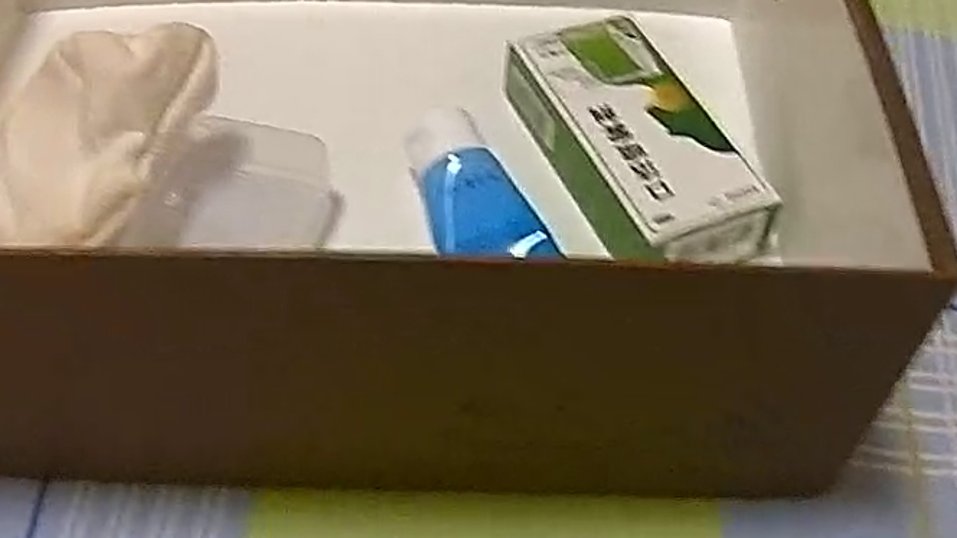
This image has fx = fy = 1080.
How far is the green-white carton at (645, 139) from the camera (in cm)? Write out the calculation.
Real size ~ 6.2 cm
Endpoints: (569, 197), (698, 100)
Apparent size = sqrt((698 - 569)**2 + (197 - 100)**2) = 161 px
Distance from the camera = focal length * real size / apparent size = 1080 * 6.2 / 161 = 41.6 cm
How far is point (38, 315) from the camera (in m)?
0.242
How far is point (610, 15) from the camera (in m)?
0.465
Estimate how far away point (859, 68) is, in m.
0.313
